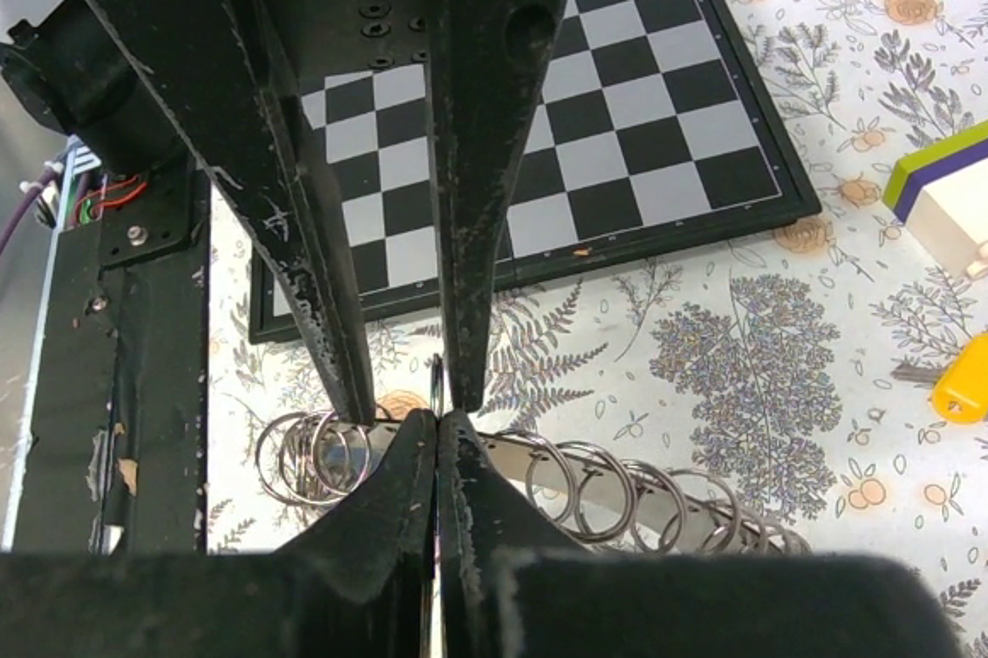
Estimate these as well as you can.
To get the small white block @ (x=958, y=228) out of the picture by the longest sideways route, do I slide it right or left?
left
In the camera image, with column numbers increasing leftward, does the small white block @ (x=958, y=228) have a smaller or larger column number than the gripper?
smaller
